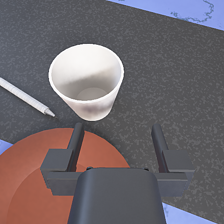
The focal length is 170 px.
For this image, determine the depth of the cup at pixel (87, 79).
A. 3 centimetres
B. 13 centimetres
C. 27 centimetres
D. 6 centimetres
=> C
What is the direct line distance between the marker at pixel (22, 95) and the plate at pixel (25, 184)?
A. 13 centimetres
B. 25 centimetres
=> A
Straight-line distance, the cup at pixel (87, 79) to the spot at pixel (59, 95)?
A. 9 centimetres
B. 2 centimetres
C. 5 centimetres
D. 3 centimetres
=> A
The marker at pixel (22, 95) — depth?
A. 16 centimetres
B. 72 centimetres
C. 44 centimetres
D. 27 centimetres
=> D
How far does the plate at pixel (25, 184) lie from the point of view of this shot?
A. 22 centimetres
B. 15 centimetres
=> A
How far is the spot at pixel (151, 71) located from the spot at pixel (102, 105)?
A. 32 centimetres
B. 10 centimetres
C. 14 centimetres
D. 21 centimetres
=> C
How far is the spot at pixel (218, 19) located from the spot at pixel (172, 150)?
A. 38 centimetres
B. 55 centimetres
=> A
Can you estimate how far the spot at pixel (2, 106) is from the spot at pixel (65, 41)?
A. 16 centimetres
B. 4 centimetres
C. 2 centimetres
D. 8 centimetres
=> A
